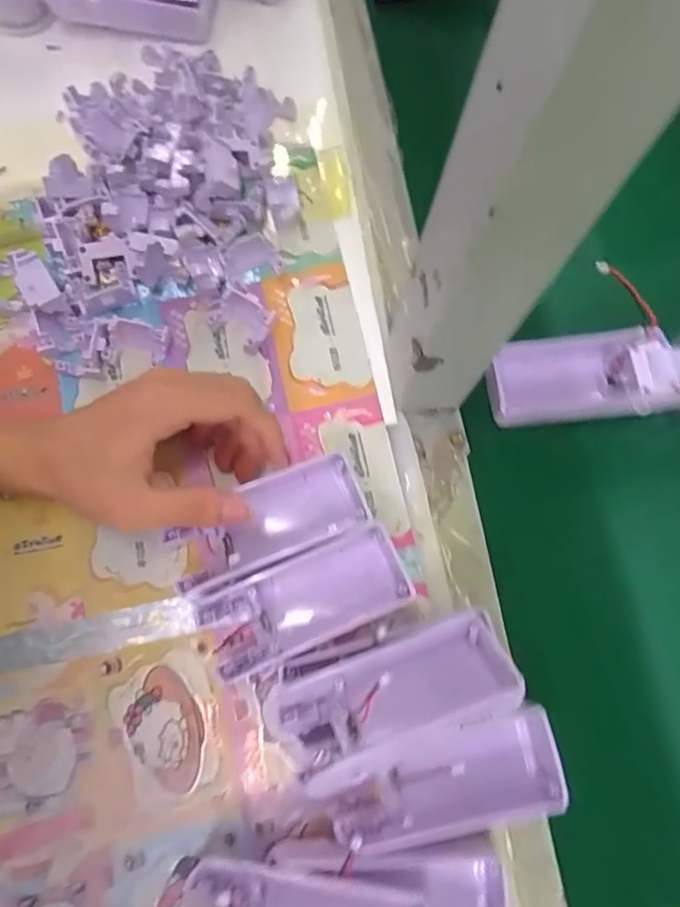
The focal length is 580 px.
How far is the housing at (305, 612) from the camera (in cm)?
30.6
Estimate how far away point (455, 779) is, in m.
0.269
